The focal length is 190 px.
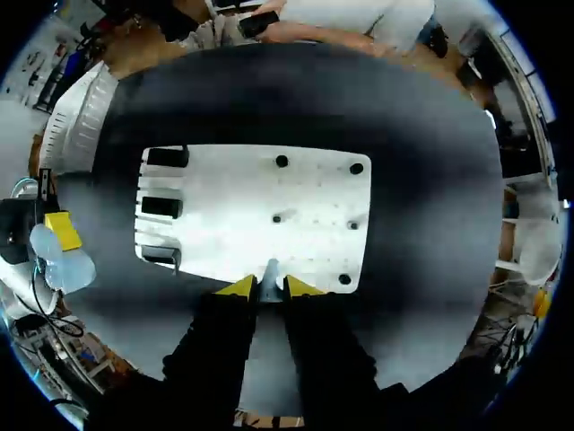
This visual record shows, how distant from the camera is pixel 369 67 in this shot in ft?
0.644

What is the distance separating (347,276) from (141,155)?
32.1 cm

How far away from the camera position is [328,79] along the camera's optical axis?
202 millimetres

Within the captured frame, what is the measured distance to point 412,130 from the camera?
0.192 meters

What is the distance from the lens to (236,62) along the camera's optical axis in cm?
21.3

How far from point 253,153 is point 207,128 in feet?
0.247

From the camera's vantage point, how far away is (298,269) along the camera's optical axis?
0.649ft

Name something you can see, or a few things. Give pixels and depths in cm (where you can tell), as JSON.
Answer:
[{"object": "board", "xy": [251, 206], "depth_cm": 20.2}, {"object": "small pale earbud", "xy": [270, 268]}]

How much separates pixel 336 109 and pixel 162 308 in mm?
364

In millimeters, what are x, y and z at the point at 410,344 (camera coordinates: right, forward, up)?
(216, 190, -219)

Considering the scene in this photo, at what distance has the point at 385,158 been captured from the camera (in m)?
0.196

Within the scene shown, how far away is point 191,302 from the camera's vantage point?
0.703 ft

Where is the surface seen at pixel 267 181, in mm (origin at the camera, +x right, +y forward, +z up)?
(-10, 200, 29)

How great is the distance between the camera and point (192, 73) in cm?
21.9

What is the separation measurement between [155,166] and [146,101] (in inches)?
5.53
